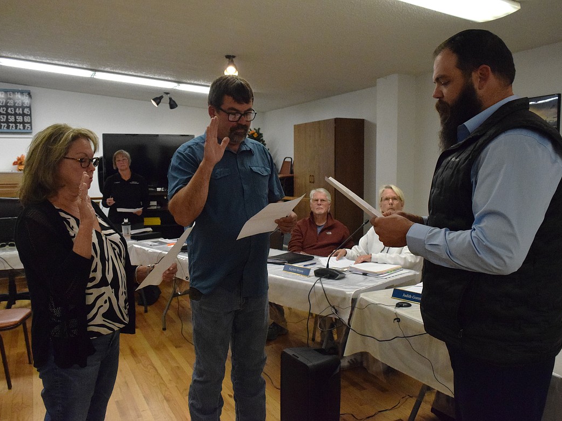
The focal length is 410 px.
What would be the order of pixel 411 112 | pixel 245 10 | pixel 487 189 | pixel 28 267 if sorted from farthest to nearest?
pixel 411 112 > pixel 245 10 > pixel 28 267 > pixel 487 189

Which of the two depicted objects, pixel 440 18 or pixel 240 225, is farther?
pixel 440 18

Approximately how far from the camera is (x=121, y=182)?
4959 millimetres

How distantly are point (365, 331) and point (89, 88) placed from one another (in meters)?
6.97

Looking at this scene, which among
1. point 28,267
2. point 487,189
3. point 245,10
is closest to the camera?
point 487,189

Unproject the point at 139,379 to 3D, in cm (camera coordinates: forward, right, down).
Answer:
(274, -97, 115)

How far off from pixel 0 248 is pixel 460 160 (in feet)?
13.8

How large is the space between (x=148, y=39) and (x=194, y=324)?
3.63 m

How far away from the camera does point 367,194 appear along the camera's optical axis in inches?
250

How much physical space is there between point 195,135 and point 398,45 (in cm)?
536

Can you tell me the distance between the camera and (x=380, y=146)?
5.68 m

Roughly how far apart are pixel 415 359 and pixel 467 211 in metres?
1.08

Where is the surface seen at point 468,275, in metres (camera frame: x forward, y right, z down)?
(1.09, 0.49, 0.17)

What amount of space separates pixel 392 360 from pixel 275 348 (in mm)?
1399

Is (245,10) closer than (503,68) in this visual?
No

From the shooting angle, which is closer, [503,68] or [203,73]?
[503,68]

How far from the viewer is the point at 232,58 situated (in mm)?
4824

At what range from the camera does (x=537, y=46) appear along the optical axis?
13.5 feet

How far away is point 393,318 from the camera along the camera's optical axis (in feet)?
6.56

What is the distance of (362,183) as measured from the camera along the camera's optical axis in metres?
6.43

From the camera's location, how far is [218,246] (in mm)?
1589

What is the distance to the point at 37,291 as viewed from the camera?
126 cm

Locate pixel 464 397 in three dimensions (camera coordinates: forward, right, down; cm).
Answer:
(115, 51, 52)
